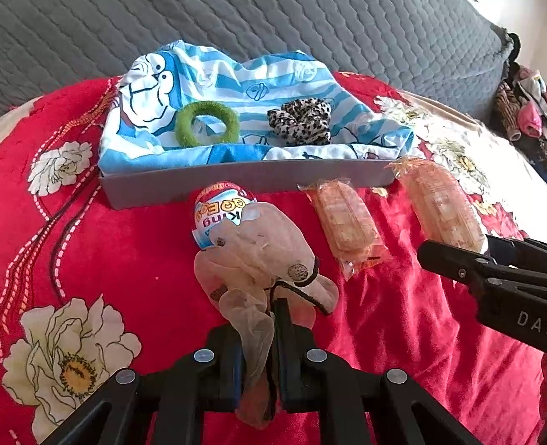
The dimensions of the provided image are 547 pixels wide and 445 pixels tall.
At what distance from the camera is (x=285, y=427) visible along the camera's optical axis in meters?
0.113

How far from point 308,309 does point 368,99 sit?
0.453m

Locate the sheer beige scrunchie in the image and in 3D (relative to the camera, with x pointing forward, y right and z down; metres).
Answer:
(262, 257), at (0.108, -0.005, 0.015)

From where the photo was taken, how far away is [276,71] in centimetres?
33.7

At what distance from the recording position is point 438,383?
5.04 inches

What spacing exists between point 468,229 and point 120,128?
30.8cm

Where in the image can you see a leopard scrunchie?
[300, 121]

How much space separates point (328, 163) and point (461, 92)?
42.65 inches

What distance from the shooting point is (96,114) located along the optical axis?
0.290 m

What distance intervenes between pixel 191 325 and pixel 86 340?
0.083 m

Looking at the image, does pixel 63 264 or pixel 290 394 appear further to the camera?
pixel 63 264

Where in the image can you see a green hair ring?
(207, 122)

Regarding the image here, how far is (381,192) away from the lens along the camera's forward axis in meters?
0.264

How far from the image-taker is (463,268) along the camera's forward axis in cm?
11.1

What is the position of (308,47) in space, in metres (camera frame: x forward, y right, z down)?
(0.564, 0.097, -0.463)

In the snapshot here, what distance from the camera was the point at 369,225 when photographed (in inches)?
7.57

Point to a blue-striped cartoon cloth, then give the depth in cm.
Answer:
[225,91], 34.4 cm

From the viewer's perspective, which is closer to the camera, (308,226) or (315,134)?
(308,226)

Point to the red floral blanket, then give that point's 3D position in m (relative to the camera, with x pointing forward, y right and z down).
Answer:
(100, 269), at (0.164, -0.134, 0.035)

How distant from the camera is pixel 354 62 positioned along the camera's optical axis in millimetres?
624

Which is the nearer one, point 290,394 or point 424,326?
point 290,394

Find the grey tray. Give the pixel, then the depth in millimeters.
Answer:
(163,189), 205 millimeters

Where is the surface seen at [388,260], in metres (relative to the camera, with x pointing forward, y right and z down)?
(0.198, 0.096, 0.031)
